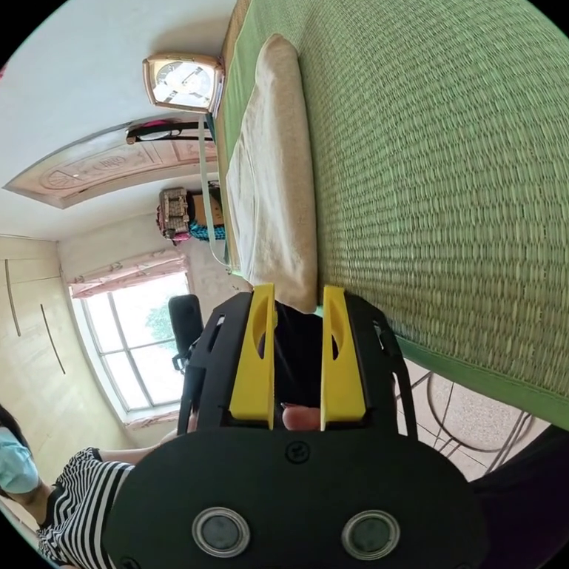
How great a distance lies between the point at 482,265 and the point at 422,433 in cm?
120.3

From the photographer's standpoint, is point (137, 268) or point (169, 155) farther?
point (137, 268)

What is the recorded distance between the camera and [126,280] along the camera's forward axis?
290.5cm

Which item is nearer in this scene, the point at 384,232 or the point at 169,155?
the point at 384,232

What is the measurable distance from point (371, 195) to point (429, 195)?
0.163 ft

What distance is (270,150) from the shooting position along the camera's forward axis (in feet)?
0.73

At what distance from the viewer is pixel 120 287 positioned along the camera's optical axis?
287.5cm

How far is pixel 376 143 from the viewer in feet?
0.39

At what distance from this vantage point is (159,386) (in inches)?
135.09

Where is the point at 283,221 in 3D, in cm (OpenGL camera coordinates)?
(-0.1, 7.2, -23.3)

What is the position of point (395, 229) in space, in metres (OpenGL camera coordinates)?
(0.072, 0.037, -0.122)

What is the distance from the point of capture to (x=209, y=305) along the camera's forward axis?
341.6 centimetres

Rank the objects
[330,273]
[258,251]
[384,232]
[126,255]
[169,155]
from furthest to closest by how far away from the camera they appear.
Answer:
[126,255]
[169,155]
[258,251]
[330,273]
[384,232]

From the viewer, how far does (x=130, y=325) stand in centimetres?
314.2

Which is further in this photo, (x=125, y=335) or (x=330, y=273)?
(x=125, y=335)

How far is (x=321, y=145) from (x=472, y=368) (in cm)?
22.2

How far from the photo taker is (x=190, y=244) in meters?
3.21

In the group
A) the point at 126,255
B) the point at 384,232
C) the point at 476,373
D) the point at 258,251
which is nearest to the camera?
the point at 476,373

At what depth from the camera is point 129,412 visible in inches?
125.71

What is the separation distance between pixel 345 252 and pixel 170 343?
4065 millimetres

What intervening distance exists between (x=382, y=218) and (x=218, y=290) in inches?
139.27

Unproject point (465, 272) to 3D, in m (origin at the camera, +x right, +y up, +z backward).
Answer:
(0.091, 0.007, -0.081)

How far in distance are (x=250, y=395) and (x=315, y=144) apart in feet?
0.76
